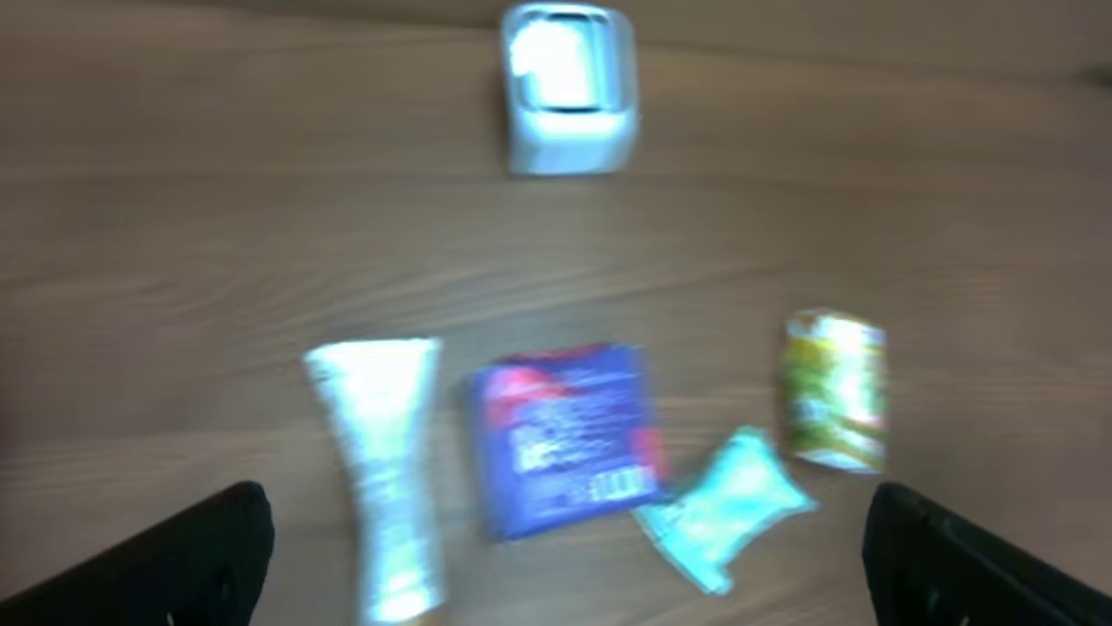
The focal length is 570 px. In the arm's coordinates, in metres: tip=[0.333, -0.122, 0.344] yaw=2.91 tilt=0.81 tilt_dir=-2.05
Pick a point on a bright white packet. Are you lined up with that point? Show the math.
Bright white packet: pixel (701, 527)
Spot straight below the gripper: (436, 502)
Offset right in the image ≈ 0.199 m
Offset up in the image ≈ -0.018 m
Image right, in the arm's axes = (cos(yaw), sin(yaw)) = (cos(2.91), sin(2.91)) = (-0.973, 0.230)
Image up, in the arm's axes = (-sin(yaw), cos(yaw)) = (-0.230, -0.973)
Move = offset right × image right + offset up × image up = 0.199 × (-0.973, 0.230) + (-0.018) × (-0.230, -0.973) = (-0.189, 0.063) m
New position = tip + move = (0.333, -0.122) + (-0.189, 0.063) = (0.144, -0.059) m
Length of the move = √((-0.189)² + 0.063²) = 0.199 m
Lined up (within 0.02 m)? 0.199 ≥ 0.02, so no
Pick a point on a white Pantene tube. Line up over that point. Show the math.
White Pantene tube: pixel (372, 374)
Spot straight below the gripper: (436, 502)
Offset right in the image ≈ -0.053 m
Offset up in the image ≈ 0.086 m
Image right, in the arm's axes = (cos(yaw), sin(yaw)) = (cos(2.91), sin(2.91)) = (-0.973, 0.230)
Image up, in the arm's axes = (-sin(yaw), cos(yaw)) = (-0.230, -0.973)
Move = offset right × image right + offset up × image up = -0.053 × (-0.973, 0.230) + 0.086 × (-0.230, -0.973) = (0.032, -0.096) m
New position = tip + move = (0.333, -0.122) + (0.032, -0.096) = (0.365, -0.218) m
Length of the move = √(0.032² + (-0.096)²) = 0.101 m
Lined up to begin with (within 0.02 m)? 0.101 ≥ 0.02, so no
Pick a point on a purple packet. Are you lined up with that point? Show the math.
Purple packet: pixel (565, 426)
Spot straight below the gripper: (436, 502)
Offset right in the image ≈ 0.082 m
Offset up in the image ≈ 0.052 m
Image right, in the arm's axes = (cos(yaw), sin(yaw)) = (cos(2.91), sin(2.91)) = (-0.973, 0.230)
Image up, in the arm's axes = (-sin(yaw), cos(yaw)) = (-0.230, -0.973)
Move = offset right × image right + offset up × image up = 0.082 × (-0.973, 0.230) + 0.052 × (-0.230, -0.973) = (-0.092, -0.032) m
New position = tip + move = (0.333, -0.122) + (-0.092, -0.032) = (0.241, -0.154) m
Length of the move = √((-0.092)² + (-0.032)²) = 0.097 m
Lined up (within 0.02 m)? 0.097 ≥ 0.02, so no
